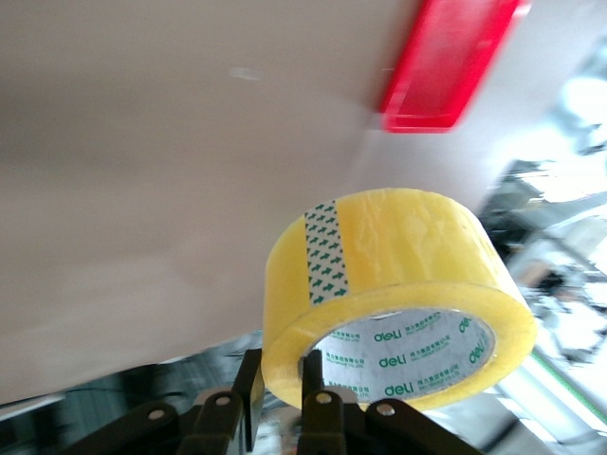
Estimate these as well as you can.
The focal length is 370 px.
Compute the depth of the spot at (239, 333) in camera coordinates.
Around 915 millimetres
Please compare the tape located at (399, 283) and the spot at (298, 212) and say which is nearer to the camera.
The tape located at (399, 283)
please estimate depth for the spot at (87, 24)
Around 354 millimetres
Determine whether the spot at (370, 429) or the spot at (23, 346) is closer to the camera.
The spot at (370, 429)
